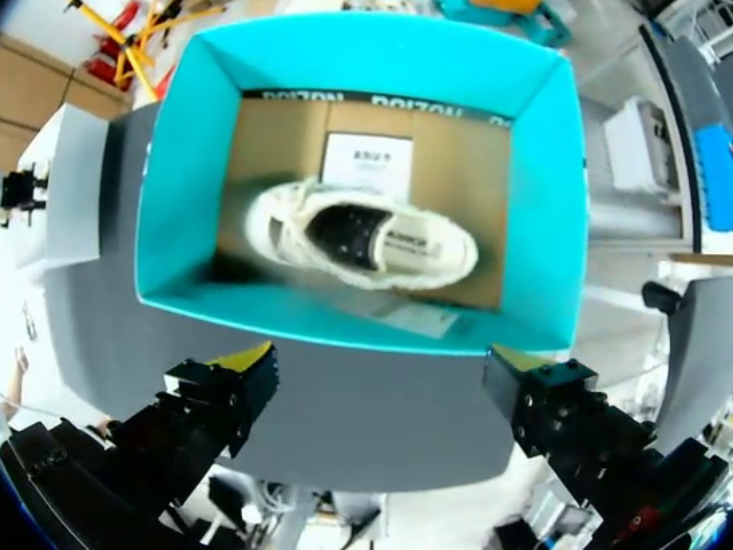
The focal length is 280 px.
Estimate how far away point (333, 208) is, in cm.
28.2
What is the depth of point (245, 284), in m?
0.317
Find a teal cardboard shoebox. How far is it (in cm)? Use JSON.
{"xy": [450, 63], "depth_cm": 24.9}
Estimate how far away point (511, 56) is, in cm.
21.9
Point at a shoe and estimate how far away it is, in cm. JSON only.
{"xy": [375, 241], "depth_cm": 28.3}
